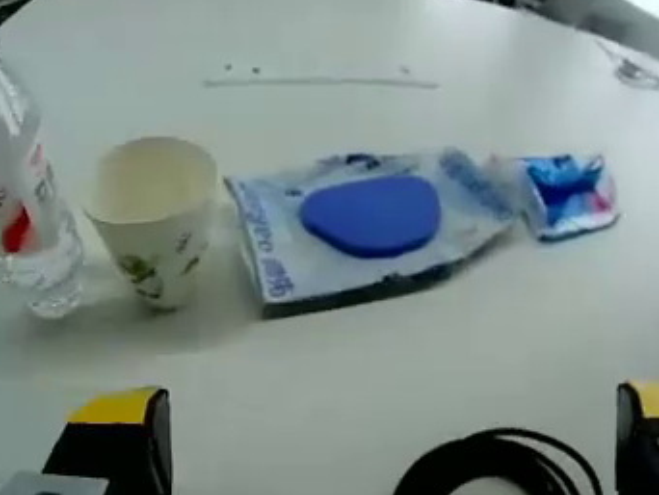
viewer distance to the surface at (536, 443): 19.7 cm
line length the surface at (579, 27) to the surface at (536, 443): 212.8 cm
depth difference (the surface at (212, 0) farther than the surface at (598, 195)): 25.6 cm
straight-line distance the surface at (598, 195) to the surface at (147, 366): 42.9 cm
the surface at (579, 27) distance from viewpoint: 154.8 cm
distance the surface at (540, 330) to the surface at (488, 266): 6.3 cm
